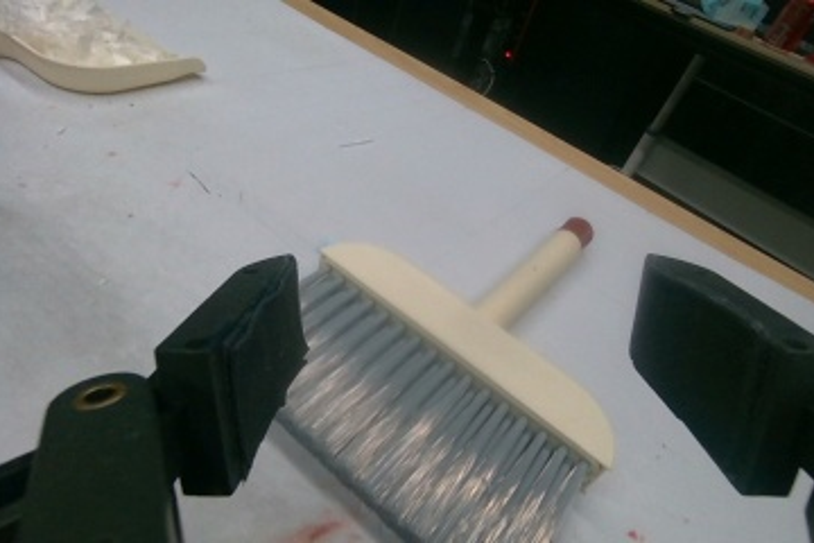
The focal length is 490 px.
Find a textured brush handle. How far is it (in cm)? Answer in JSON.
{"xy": [548, 263], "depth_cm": 28.7}
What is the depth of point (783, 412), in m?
0.07
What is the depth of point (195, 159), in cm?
30.2
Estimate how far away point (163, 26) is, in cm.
43.4
